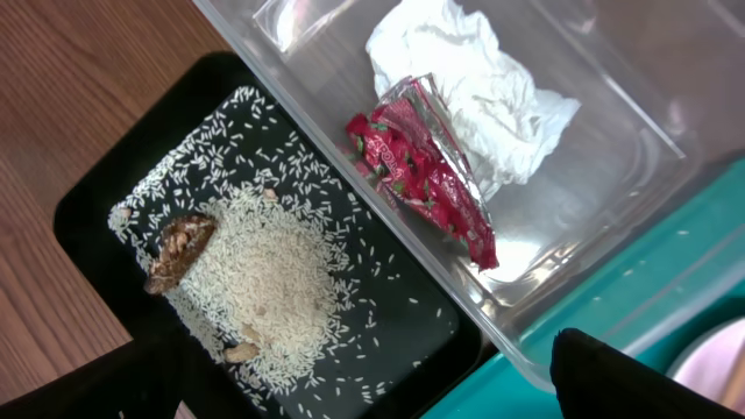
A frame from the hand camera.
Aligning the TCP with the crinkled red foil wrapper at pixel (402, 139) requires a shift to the right.
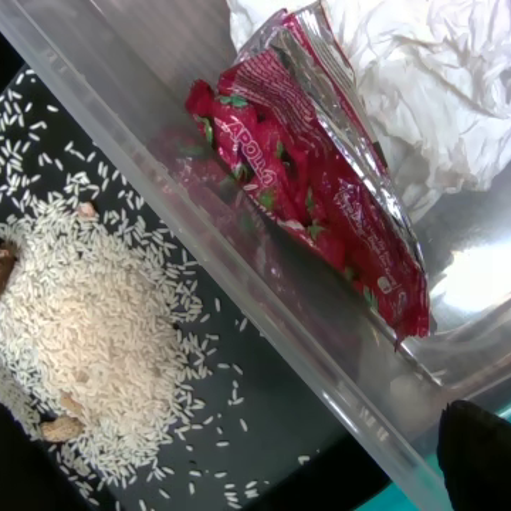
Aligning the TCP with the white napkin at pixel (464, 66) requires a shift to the right.
